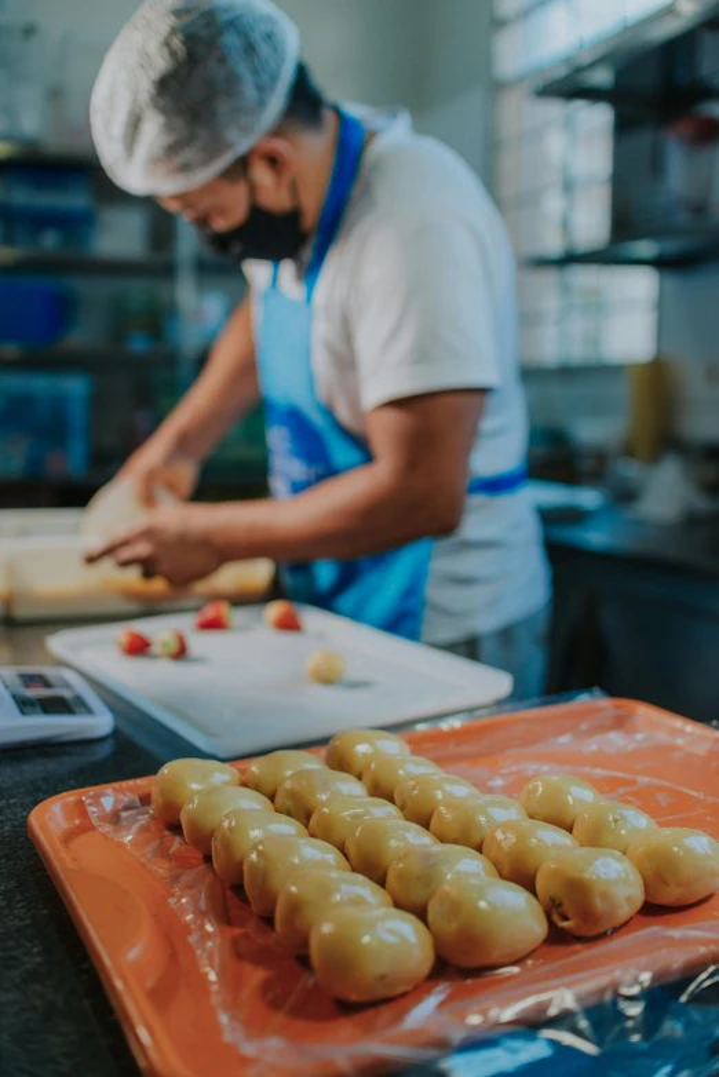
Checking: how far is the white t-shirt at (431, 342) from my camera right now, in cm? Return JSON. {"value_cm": 165.8}
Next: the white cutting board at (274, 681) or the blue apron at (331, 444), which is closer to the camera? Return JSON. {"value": "white cutting board"}
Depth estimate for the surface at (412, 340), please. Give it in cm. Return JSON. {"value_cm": 166.2}
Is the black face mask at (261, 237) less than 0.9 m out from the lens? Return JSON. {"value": false}
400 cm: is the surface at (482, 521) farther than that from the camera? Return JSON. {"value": false}
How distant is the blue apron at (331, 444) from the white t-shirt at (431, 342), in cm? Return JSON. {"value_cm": 24.9}
